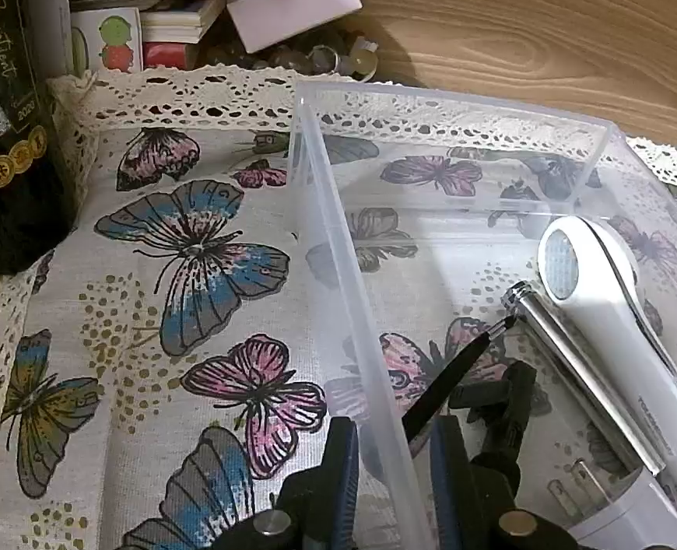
Depth reading at point 189,184 (m)? Return JSON.
Answer:
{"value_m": 0.233}
Please tell me whether point 258,404 or the bin seen at 552,136 is farther from the camera. Return JSON.
Answer:
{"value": "bin seen at 552,136"}
Depth reading at point 227,305 (m)? Return JSON.
Answer:
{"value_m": 0.189}
Which one is deeper in the image, point 203,435 or point 531,537? Return JSON.
Answer:
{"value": "point 203,435"}
Which one's further back, point 182,124 or point 16,540? Return JSON.
Answer:
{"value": "point 182,124"}
Length of the straight line joining the bin seen at 552,136 and point 182,124 (m)? Return JSON.
Answer:
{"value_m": 0.186}
